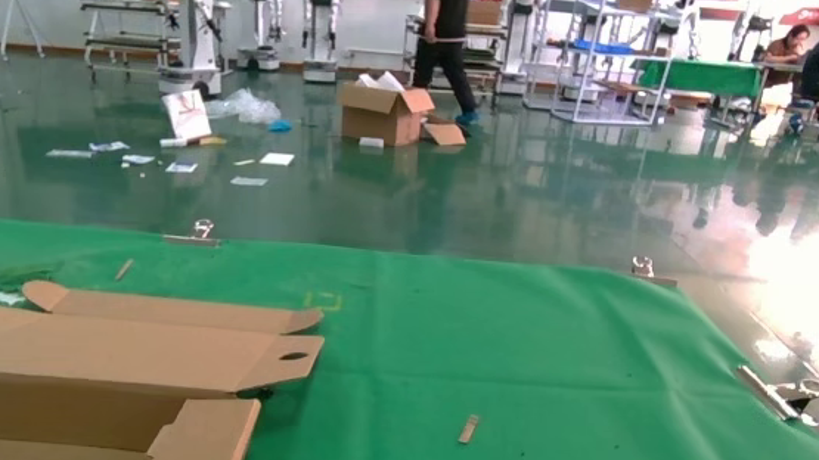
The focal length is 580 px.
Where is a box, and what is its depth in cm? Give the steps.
Pixel: (382, 114)
Endpoints: (342, 111), (420, 119)
Size in the image = sqrt((420 - 342)^2 + (119 - 111)^2) = 78 px
Actual size ≈ 57.8 cm
Distance = focal length * actual size / size in the image = 580 * 57.8 / 78 = 429.8 cm
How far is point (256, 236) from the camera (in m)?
2.749
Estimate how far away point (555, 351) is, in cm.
57.6
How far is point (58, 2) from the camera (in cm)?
592.2
